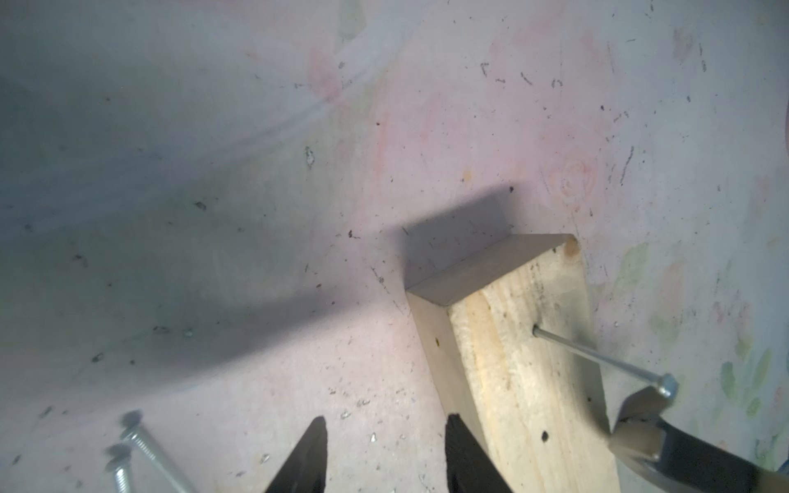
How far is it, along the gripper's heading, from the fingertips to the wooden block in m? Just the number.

0.025

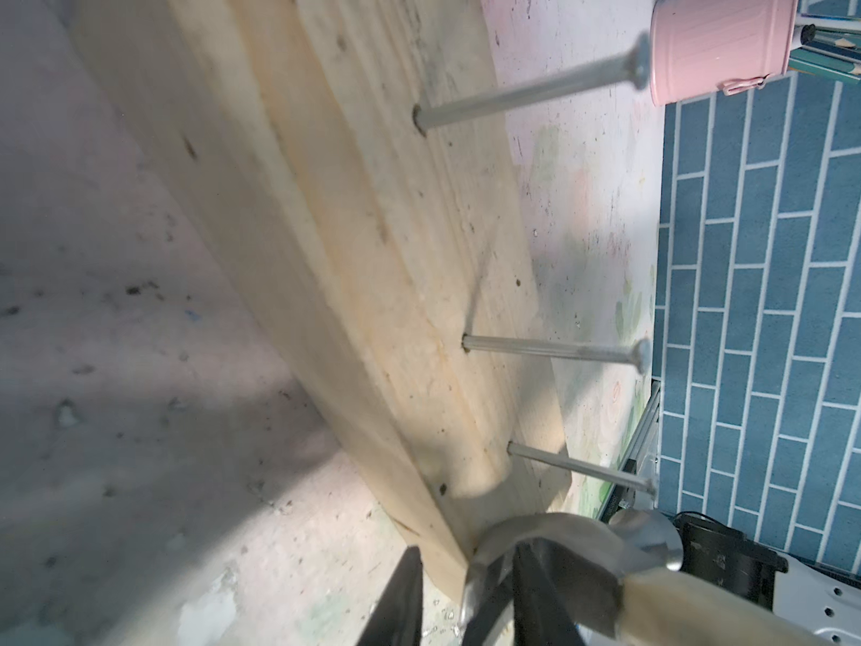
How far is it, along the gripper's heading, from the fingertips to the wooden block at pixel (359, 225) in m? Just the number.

0.011

